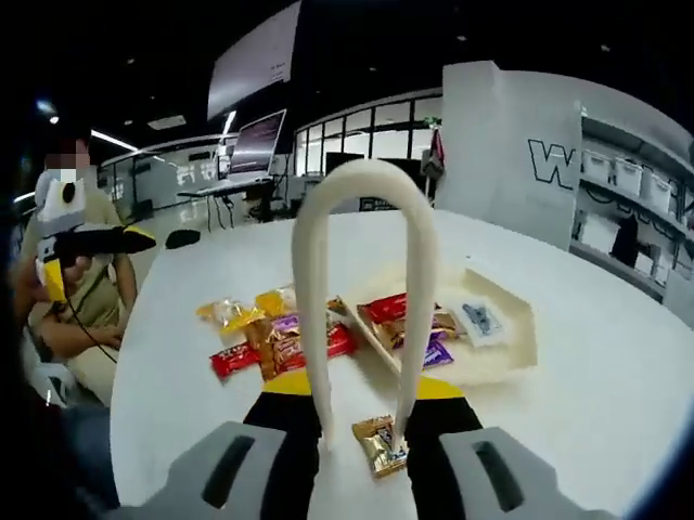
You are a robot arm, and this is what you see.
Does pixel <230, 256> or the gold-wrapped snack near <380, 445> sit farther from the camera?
pixel <230, 256>
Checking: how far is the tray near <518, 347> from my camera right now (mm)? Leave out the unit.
177
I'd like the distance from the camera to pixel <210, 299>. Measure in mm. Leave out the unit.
252
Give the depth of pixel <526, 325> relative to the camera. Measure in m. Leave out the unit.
0.192
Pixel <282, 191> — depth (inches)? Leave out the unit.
166.5
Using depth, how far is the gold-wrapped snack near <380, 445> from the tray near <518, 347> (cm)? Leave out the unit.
16.1
